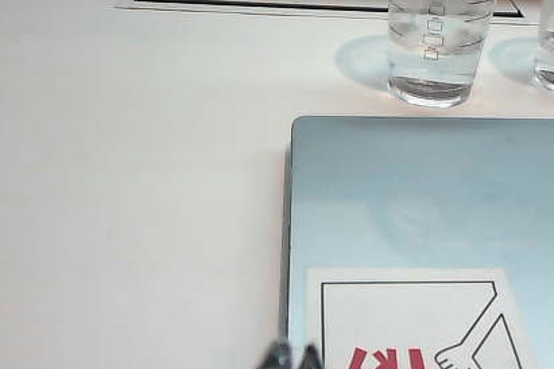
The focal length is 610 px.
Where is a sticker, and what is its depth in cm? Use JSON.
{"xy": [429, 361], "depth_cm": 23.7}
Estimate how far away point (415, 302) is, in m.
0.26
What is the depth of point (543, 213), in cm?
31.7
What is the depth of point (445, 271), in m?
0.28
